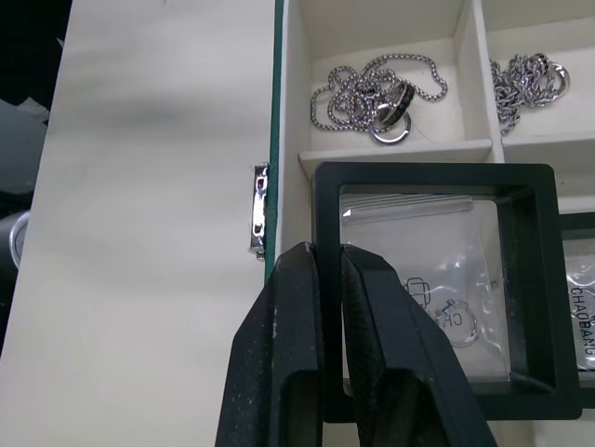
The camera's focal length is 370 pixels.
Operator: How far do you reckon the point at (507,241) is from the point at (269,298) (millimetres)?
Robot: Around 77mm.
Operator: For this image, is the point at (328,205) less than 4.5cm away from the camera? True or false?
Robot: False.
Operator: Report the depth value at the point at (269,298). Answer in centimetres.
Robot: Around 7.5cm.
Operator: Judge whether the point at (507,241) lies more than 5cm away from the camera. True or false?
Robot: True.
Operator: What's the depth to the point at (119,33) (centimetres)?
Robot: Around 25.2cm.
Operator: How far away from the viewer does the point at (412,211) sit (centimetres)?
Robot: Around 10.9cm.
